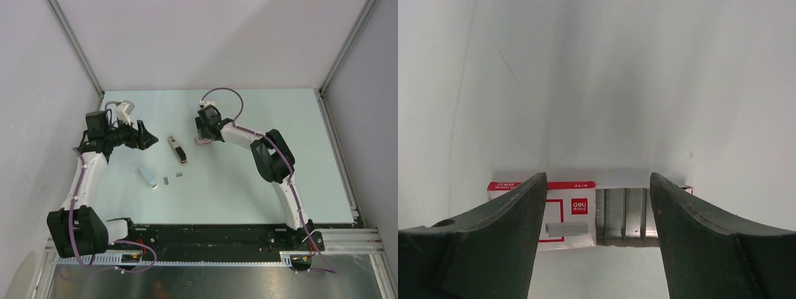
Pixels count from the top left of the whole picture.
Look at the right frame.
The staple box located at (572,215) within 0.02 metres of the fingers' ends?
no
